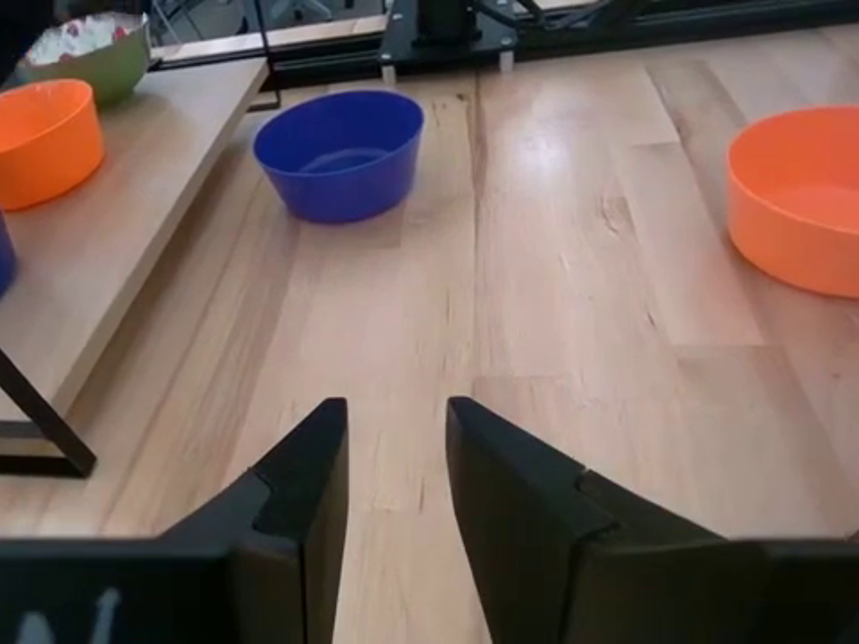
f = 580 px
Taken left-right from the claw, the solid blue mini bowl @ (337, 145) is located 0.020 metres to the left.
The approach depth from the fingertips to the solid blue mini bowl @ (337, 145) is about 0.381 metres.
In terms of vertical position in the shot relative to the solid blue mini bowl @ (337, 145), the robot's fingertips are further down.
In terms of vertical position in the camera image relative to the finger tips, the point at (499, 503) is further down.
